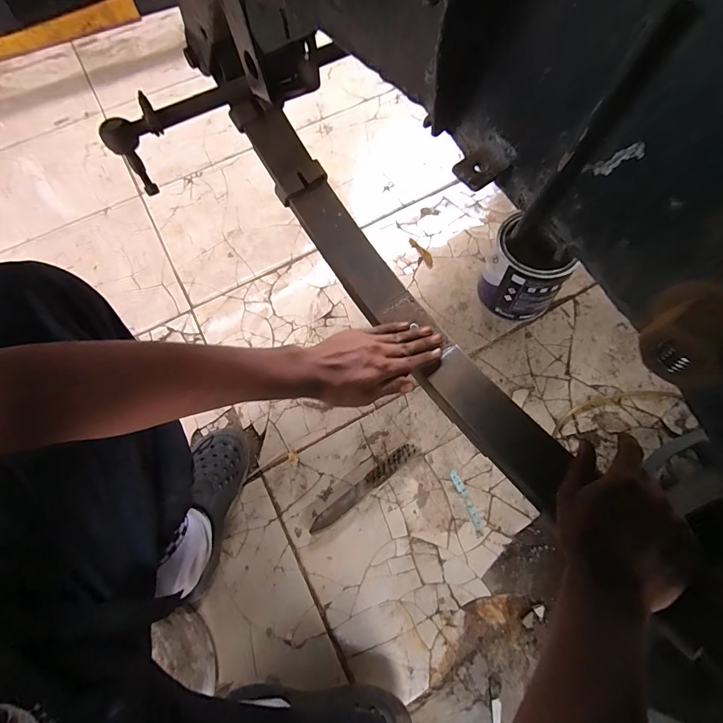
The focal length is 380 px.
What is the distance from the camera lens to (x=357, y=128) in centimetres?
101.0

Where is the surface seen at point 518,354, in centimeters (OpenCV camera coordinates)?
(30.6, -1.3, 73.9)

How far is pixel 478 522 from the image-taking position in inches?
24.94

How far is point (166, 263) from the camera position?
33.64 inches

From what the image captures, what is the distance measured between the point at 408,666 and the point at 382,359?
464mm

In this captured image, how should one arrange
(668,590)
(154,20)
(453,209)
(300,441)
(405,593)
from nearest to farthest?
(668,590)
(405,593)
(300,441)
(453,209)
(154,20)

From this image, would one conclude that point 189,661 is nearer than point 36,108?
Yes

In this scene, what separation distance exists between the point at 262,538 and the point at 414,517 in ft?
0.839

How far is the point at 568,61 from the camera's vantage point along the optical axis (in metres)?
0.176

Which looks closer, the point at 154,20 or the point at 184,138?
the point at 184,138

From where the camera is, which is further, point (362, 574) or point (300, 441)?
point (300, 441)

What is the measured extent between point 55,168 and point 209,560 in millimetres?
1048

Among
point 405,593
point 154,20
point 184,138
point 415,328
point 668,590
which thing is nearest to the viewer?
point 668,590

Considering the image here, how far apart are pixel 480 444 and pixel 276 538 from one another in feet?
1.261

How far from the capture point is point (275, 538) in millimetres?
627

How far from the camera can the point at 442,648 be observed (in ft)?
1.858

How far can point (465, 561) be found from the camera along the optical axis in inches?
24.14

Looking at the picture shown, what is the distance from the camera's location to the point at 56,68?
112.3 centimetres

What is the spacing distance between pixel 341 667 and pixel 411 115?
1202mm

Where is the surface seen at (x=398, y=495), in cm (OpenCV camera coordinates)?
(6.4, 23.2, 65.6)

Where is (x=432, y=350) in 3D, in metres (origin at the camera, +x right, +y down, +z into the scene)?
(0.090, -0.014, 0.481)

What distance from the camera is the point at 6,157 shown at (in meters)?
0.988

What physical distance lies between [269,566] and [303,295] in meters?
0.520
